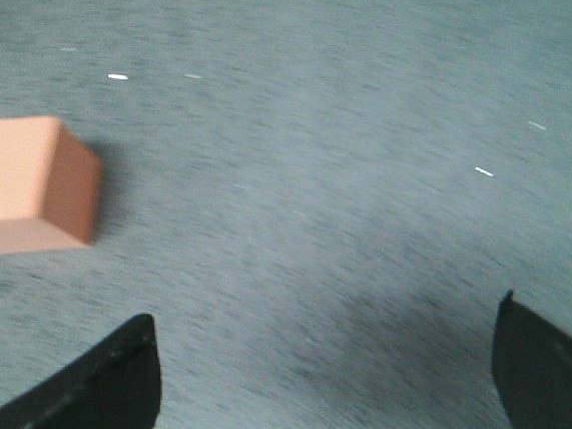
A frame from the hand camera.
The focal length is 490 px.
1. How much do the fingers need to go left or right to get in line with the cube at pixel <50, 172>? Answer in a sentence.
Measured sideways from the fingers, the position of the cube at pixel <50, 172> is 14.8 cm left.
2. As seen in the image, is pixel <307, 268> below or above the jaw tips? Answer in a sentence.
Pixel <307, 268> appears above the jaw tips in the image.
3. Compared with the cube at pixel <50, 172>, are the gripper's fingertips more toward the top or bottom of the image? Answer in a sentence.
The gripper's fingertips are nearer the bottom of the image than the cube at pixel <50, 172>.
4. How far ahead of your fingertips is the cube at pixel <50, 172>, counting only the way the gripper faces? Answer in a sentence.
Counting only the direction the gripper points, the cube at pixel <50, 172> is ahead of the jaw tips by 15.8 cm.
